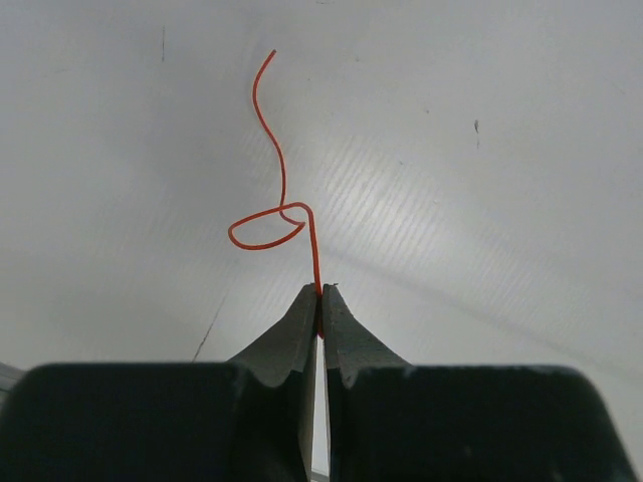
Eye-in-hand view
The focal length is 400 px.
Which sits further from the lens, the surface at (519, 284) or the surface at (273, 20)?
the surface at (519, 284)
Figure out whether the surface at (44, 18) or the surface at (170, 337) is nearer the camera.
the surface at (44, 18)
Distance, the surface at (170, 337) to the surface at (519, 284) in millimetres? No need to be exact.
240 millimetres
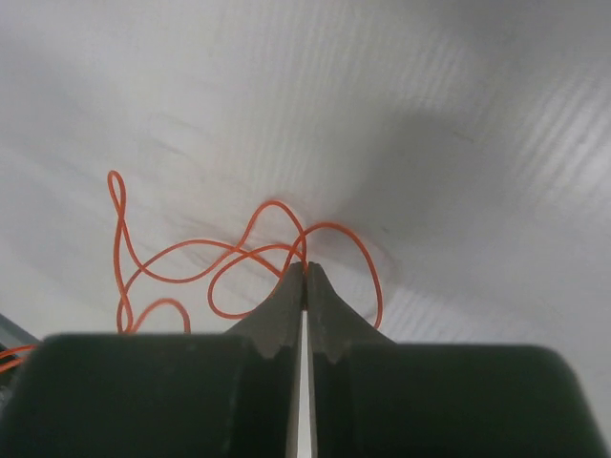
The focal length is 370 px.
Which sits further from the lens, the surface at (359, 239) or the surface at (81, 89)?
the surface at (81, 89)
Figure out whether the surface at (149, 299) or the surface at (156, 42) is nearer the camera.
the surface at (156, 42)
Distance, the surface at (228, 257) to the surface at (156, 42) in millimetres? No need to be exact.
99 millimetres
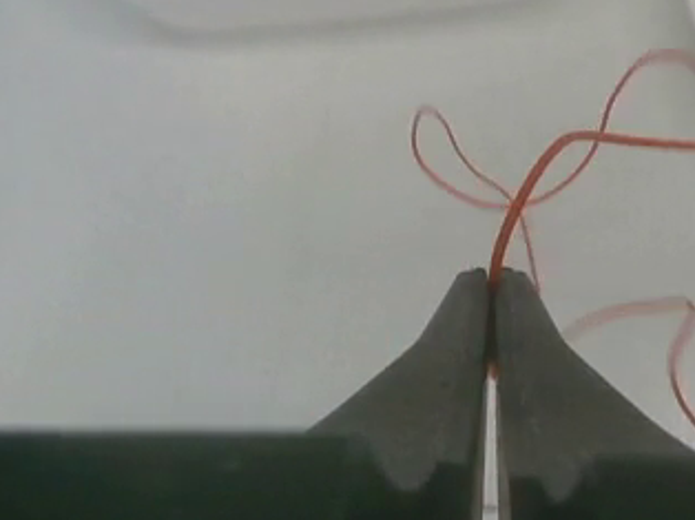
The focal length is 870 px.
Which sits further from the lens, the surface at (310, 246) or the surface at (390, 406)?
the surface at (310, 246)
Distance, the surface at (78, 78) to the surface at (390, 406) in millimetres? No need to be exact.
517 millimetres
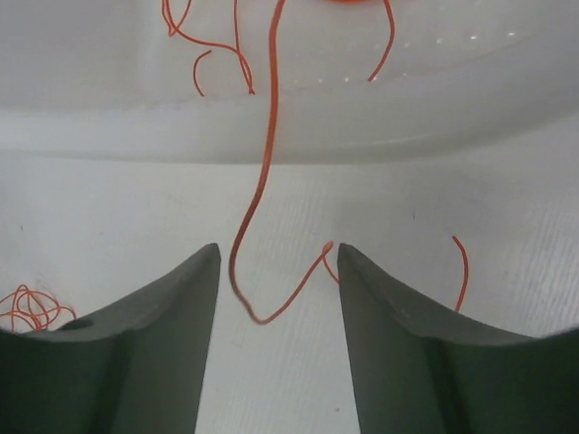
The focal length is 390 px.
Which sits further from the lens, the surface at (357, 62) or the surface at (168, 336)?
the surface at (357, 62)
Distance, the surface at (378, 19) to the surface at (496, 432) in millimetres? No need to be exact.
236 millimetres
